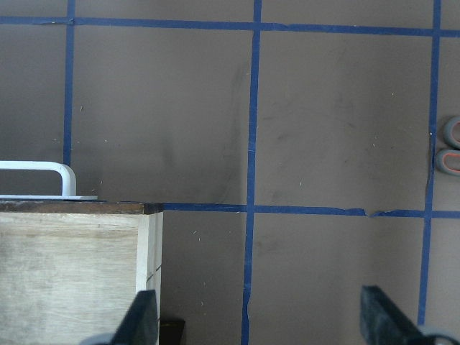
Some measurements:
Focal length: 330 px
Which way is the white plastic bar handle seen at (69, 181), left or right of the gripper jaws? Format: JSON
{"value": "left"}
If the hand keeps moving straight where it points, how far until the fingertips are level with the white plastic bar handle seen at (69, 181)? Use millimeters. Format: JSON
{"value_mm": 142}
